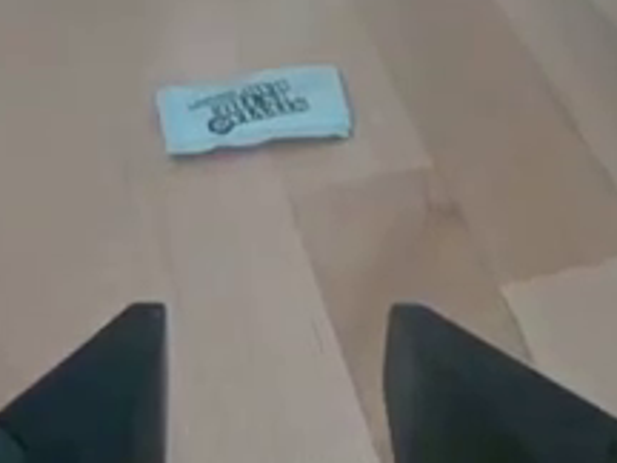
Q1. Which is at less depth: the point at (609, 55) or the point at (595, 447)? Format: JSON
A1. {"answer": "point at (595, 447)"}

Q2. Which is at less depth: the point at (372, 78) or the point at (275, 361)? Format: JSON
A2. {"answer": "point at (275, 361)"}

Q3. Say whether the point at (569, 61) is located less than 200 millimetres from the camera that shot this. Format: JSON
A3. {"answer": false}

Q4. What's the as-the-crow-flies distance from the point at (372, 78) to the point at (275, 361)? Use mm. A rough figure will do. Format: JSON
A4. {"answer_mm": 114}

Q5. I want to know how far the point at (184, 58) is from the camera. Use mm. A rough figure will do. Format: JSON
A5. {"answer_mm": 323}

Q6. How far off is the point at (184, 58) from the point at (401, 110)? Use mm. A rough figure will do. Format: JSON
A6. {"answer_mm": 78}

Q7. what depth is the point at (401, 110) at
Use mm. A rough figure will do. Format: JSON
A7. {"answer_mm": 308}

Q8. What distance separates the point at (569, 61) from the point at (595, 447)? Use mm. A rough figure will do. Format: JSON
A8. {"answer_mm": 268}

